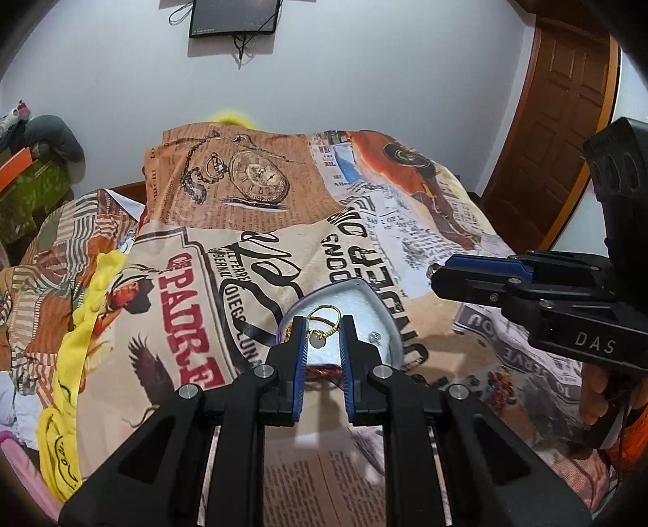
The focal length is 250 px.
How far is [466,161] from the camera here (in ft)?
5.579

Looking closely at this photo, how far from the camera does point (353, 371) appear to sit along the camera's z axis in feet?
0.266

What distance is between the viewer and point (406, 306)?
251 mm

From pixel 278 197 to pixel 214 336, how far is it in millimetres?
332

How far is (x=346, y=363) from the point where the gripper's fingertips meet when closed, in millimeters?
45

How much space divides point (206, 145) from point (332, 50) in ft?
3.372

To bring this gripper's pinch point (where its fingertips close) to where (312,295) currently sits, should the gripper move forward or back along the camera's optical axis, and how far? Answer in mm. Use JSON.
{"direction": "forward", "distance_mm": 80}

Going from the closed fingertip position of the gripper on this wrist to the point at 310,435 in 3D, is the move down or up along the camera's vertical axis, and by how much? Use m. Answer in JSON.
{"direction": "down", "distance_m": 0.093}

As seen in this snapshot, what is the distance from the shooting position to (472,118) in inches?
55.32

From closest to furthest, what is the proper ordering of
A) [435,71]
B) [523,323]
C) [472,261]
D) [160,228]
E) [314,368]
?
[523,323]
[472,261]
[314,368]
[160,228]
[435,71]

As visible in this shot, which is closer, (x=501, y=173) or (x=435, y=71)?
(x=435, y=71)

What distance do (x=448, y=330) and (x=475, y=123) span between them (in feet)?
6.443

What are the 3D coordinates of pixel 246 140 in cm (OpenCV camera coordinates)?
(-17.6, -27.1, 49.2)

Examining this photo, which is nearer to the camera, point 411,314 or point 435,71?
point 411,314

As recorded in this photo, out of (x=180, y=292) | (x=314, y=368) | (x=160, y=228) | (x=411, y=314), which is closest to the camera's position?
(x=314, y=368)

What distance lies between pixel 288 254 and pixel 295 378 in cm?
23.3

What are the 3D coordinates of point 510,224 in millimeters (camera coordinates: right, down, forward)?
(1521, -298, 1610)

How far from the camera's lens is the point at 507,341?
0.200 meters

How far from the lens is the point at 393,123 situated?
1332mm

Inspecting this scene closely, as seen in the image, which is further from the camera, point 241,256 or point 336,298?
point 241,256

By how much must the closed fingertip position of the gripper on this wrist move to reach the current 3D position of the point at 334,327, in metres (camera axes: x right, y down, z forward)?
(0.008, 0.019, 0.067)

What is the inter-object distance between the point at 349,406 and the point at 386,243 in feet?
0.887

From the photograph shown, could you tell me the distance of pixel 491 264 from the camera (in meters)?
0.129

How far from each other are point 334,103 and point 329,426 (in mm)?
1397

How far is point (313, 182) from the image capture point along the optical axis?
539 millimetres

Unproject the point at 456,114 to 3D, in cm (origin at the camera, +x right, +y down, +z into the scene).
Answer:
(93.3, -103.7, 136.2)

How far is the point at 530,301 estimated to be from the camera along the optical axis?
0.079m
